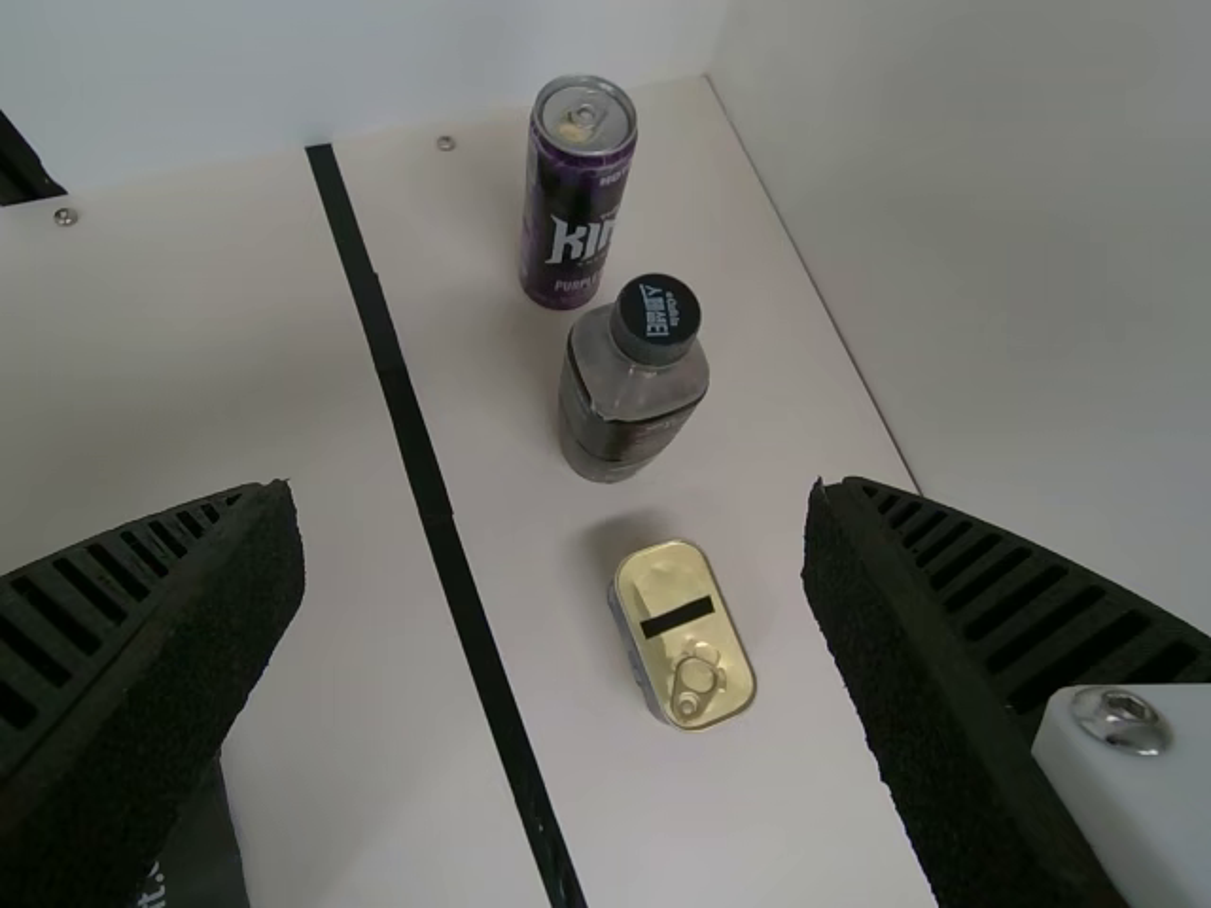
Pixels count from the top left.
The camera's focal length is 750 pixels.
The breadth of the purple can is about 0.053 m.
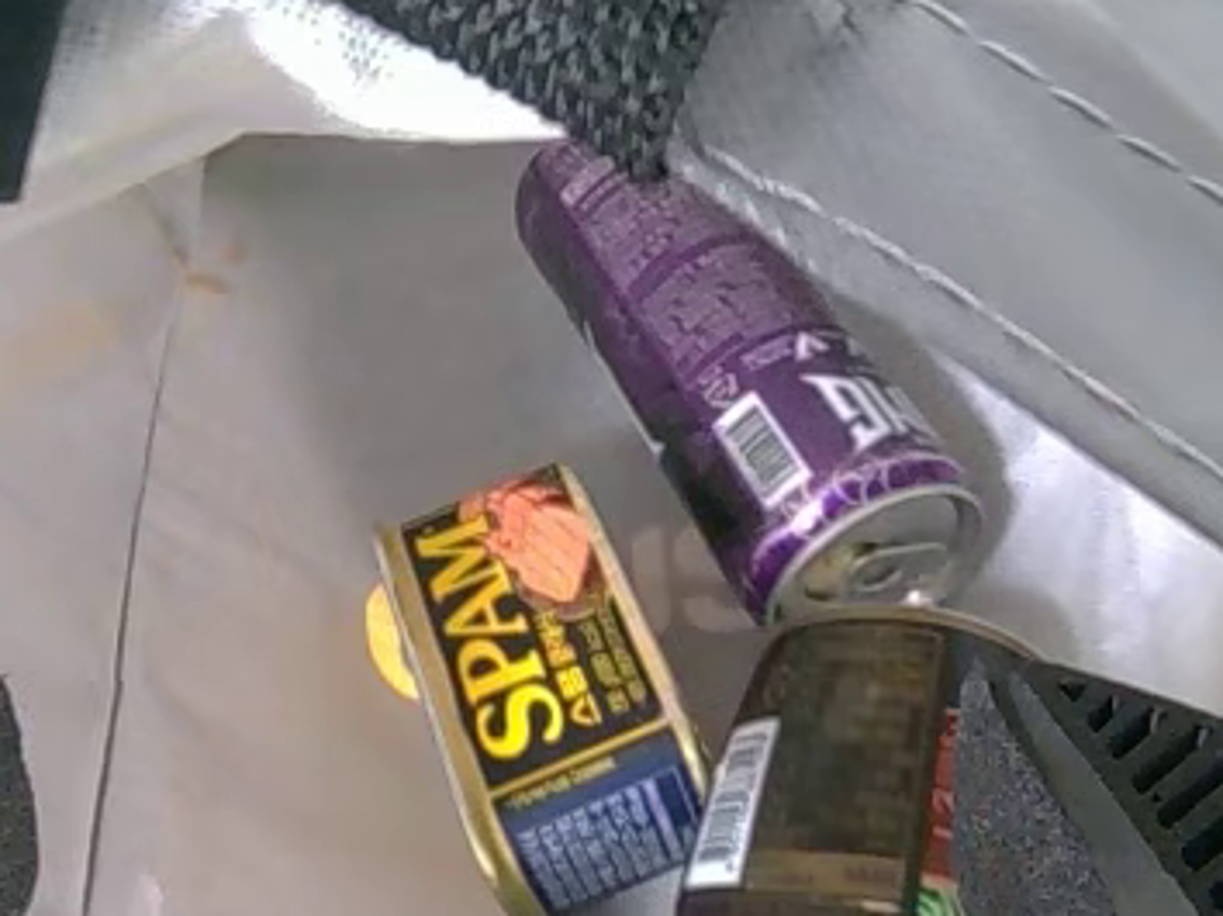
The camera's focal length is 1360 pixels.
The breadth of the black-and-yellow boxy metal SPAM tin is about 0.048 m.
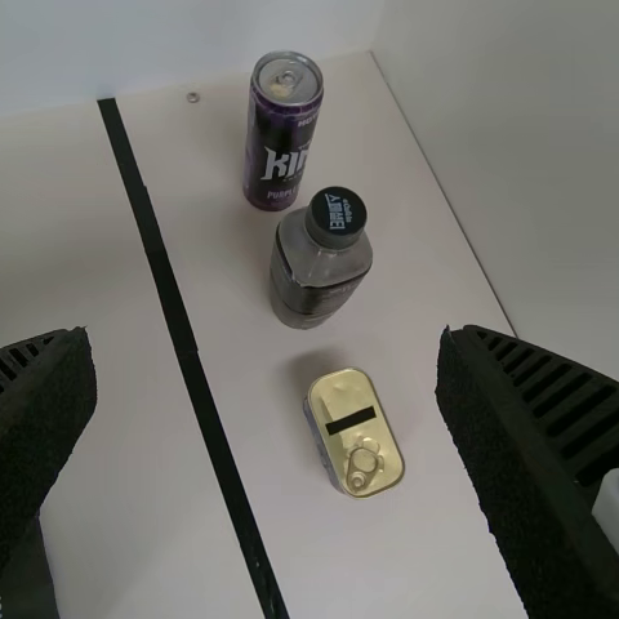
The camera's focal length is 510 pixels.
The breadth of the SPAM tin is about 0.059 m.
